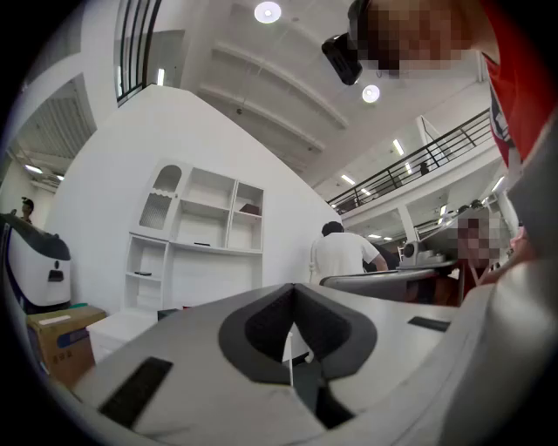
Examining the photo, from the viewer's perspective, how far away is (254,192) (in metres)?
1.264

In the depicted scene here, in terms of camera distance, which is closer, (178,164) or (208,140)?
(178,164)

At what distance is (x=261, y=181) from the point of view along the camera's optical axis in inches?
63.92

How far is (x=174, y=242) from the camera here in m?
0.728

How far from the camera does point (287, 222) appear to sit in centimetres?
164.3

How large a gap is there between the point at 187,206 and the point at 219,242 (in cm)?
40.7

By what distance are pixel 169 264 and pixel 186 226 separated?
333 millimetres

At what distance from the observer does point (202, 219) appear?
3.504 ft

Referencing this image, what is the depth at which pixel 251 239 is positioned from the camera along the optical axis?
1.209m

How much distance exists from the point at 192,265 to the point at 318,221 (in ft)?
5.709

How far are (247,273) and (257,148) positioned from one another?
1.709 m

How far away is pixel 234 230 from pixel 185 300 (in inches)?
28.65

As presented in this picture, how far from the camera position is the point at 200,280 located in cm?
90.8

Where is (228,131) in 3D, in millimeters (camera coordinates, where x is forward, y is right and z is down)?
(1589, -771, -1309)

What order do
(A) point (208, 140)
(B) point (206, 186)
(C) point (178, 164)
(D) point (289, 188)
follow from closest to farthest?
(C) point (178, 164) → (B) point (206, 186) → (A) point (208, 140) → (D) point (289, 188)

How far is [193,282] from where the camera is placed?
0.874 metres

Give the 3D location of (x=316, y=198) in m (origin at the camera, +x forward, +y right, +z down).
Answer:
(2.207, 0.576, -0.413)

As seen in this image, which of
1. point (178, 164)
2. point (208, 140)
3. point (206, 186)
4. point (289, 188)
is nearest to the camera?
point (178, 164)

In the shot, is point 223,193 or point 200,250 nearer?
point 200,250

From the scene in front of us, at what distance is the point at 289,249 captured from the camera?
5.005ft

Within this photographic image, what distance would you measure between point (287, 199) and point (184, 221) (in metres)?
1.255

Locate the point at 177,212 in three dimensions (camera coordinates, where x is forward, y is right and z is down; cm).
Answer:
(83.8, -79.4, -6.9)
